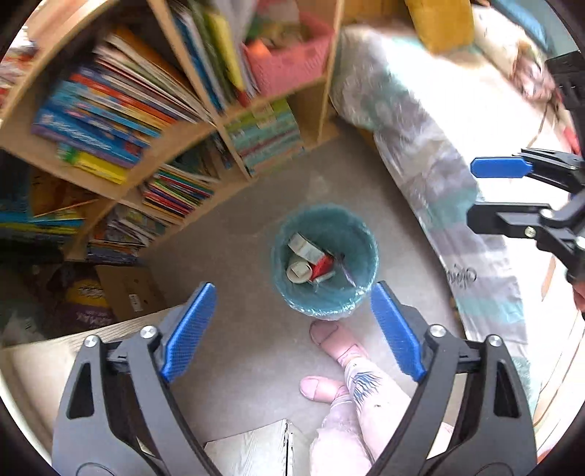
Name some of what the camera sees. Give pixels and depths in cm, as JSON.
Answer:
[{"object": "patterned blanket", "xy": [439, 176], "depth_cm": 44.8}, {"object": "cardboard box", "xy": [128, 289], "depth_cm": 54.5}, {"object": "red wrapper", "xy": [322, 266], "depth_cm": 65.5}, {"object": "wooden bookshelf", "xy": [219, 125], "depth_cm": 42.9}, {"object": "white carton", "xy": [304, 247], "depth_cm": 60.7}, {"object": "teal bin", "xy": [353, 234], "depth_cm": 55.3}]

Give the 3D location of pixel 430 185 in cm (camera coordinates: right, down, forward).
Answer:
(35.2, -11.5, 49.4)

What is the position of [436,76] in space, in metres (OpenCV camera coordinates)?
(0.323, -0.346, 0.345)

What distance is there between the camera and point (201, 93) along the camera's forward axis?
1.042 feet

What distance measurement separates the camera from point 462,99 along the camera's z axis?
0.336m

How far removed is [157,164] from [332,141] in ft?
2.103

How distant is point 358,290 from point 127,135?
604mm

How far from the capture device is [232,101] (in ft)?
1.362

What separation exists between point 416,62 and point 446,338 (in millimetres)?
558

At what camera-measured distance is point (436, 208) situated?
519mm

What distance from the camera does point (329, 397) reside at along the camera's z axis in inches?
24.09

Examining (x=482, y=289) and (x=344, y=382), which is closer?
(x=482, y=289)

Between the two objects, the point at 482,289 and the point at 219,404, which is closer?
the point at 482,289

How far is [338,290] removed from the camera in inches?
22.27

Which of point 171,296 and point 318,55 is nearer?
point 318,55

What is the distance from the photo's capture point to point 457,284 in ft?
1.855

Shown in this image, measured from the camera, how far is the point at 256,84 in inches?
15.17

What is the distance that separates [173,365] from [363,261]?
520mm
